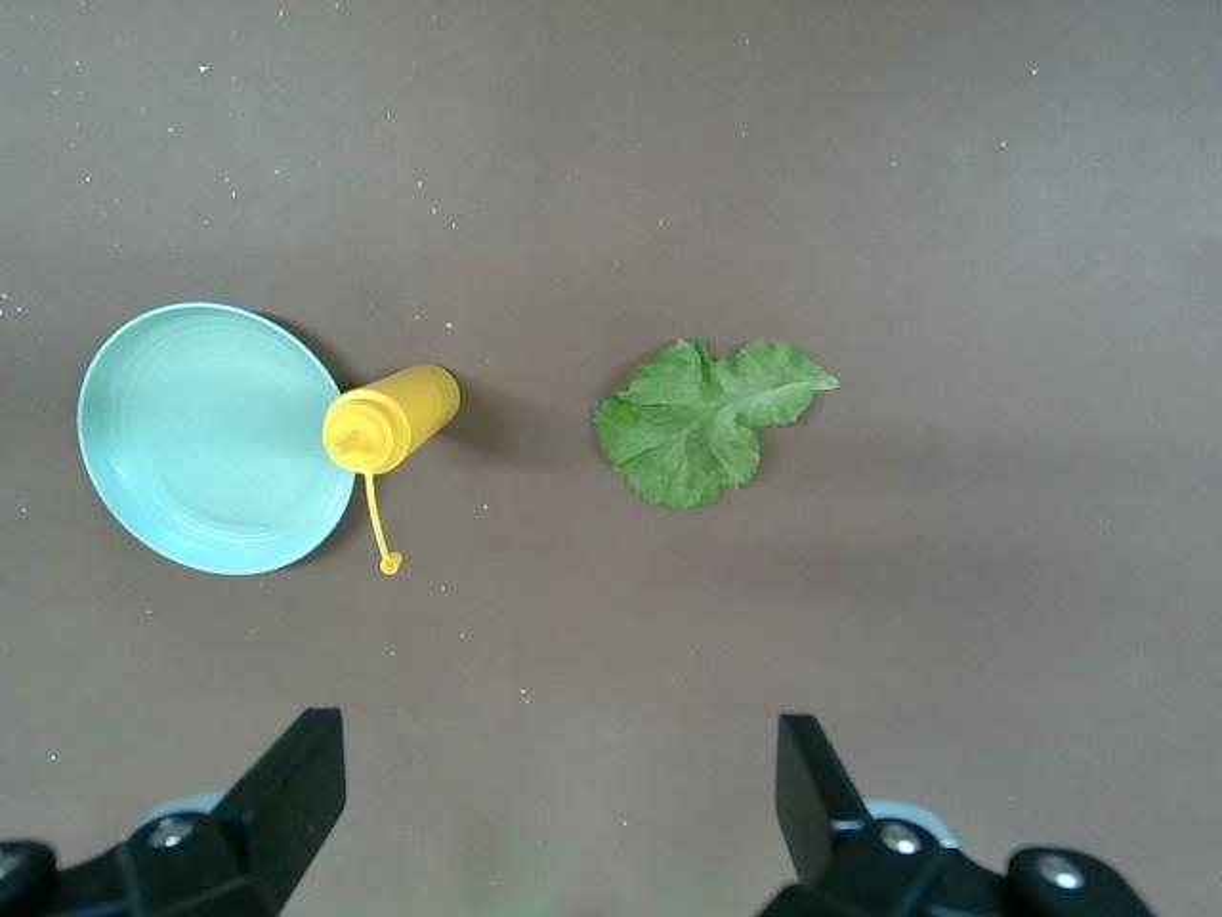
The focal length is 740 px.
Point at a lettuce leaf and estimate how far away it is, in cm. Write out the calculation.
Pixel: (680, 430)
Edges: (631, 486), (775, 342)
Apparent size = √((775 - 631)² + (486 - 342)²) = 204 px
Real size ≈ 14.6 cm
Distance = focal length · real size / apparent size = 740 · 14.6 / 204 = 53.0 cm
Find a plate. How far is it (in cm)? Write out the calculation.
Pixel: (205, 402)
Edges: (189, 304), (237, 573)
Apparent size = √((237 - 189)² + (573 - 304)²) = 273 px
Real size ≈ 19.7 cm
Distance = focal length · real size / apparent size = 740 · 19.7 / 273 = 53.4 cm
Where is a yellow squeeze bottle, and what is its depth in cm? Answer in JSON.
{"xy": [379, 421], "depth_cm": 38.6}
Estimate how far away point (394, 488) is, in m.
0.554
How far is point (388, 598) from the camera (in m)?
0.577
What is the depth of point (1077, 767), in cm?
60.7
